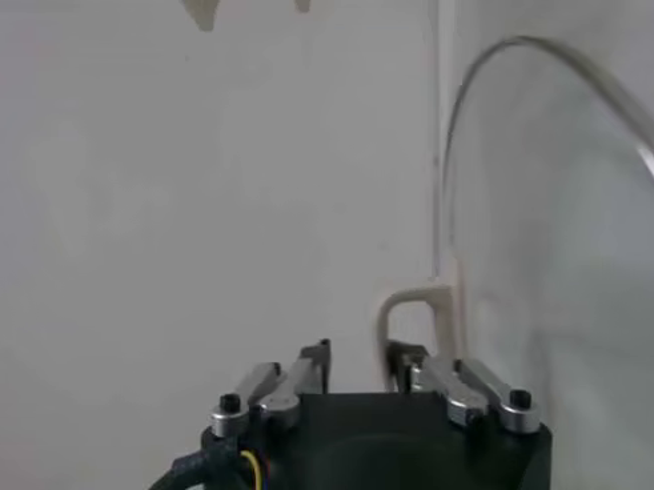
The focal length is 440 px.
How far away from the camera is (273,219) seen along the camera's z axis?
55.3cm

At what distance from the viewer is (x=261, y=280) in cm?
55.8

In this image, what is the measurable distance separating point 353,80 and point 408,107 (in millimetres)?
75

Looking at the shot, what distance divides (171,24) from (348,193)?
0.302 m

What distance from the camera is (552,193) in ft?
0.715

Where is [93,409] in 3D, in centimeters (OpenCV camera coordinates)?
(-30.5, 21.5, 57.5)

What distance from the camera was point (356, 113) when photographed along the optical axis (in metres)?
0.541

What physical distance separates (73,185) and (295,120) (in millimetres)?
293

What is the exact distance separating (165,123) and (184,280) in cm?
19.8

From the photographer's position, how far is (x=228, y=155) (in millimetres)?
550

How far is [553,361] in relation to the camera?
0.220 m

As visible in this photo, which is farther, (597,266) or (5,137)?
(5,137)

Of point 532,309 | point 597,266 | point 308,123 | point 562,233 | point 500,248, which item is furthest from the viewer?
point 308,123

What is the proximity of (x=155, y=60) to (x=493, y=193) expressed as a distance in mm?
450

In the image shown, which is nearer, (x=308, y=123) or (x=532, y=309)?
(x=532, y=309)

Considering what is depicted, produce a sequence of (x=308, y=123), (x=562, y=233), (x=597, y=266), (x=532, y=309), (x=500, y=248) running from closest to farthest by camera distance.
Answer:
(x=597, y=266), (x=562, y=233), (x=532, y=309), (x=500, y=248), (x=308, y=123)

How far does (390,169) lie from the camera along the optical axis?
543mm

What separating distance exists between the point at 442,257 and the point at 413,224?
0.060 metres

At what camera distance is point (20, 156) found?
1.845ft

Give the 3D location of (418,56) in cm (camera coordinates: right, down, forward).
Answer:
(11.3, -23.0, 53.2)

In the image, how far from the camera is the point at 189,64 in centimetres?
54.6

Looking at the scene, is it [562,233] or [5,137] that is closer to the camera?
[562,233]

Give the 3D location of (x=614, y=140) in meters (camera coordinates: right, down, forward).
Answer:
(0.110, -0.040, 0.163)
